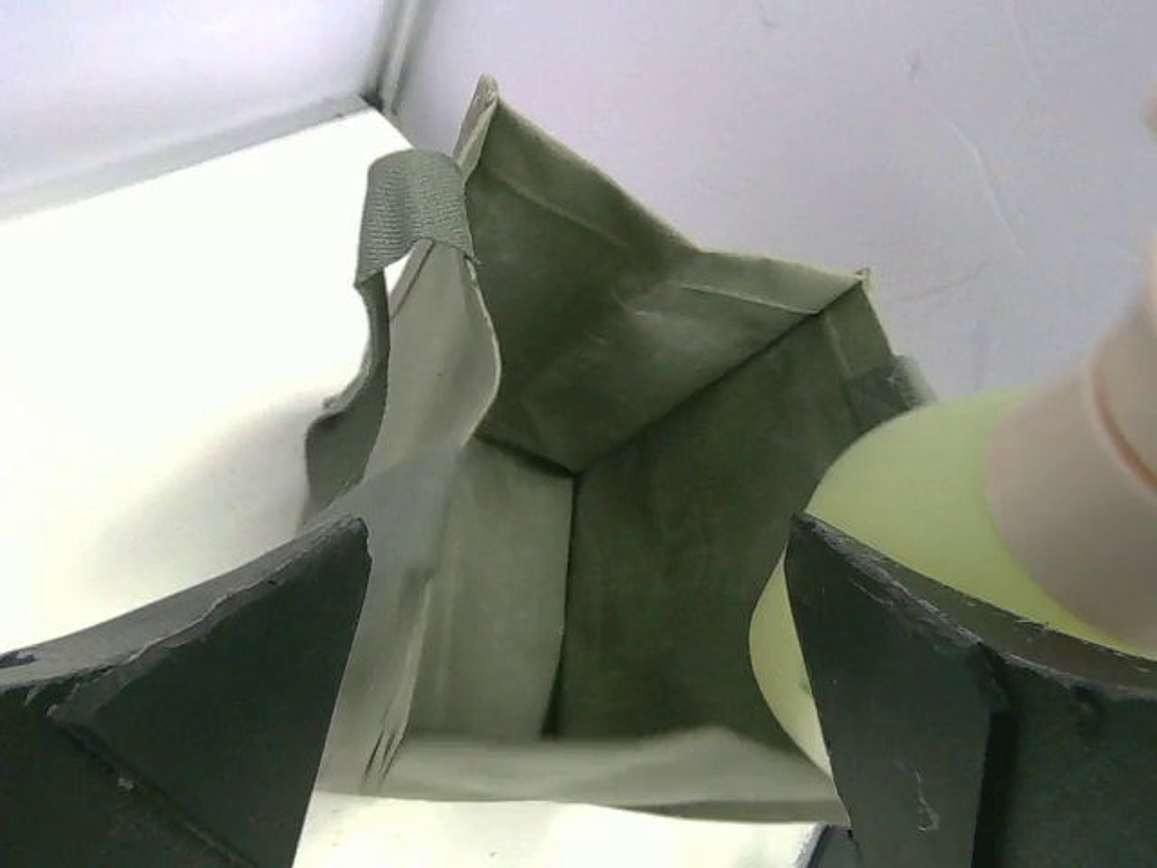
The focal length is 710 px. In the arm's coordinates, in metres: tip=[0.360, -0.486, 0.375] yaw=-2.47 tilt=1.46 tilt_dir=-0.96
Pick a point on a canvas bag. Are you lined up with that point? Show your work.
Canvas bag: pixel (613, 380)
Going straight down, the gripper lands at: (320, 752)
Gap right in the image ~ 0.096 m
Gap up in the image ~ 0.178 m
Image right, in the arm's axes = (cos(yaw), sin(yaw)) = (cos(-2.47), sin(-2.47)) = (-0.783, -0.622)
Image up, in the arm's axes = (-sin(yaw), cos(yaw)) = (0.622, -0.783)
Move = gap right * image right + gap up * image up = 0.096 * (-0.783, -0.622) + 0.178 * (0.622, -0.783) = (0.036, -0.199) m
Goal = tip + move = (0.360, -0.486) + (0.036, -0.199) = (0.396, -0.685) m
Length of the move = sqrt(0.036**2 + (-0.199)**2) = 0.202 m
Lined up (within 0.02 m)? 0.202 >= 0.02, so no
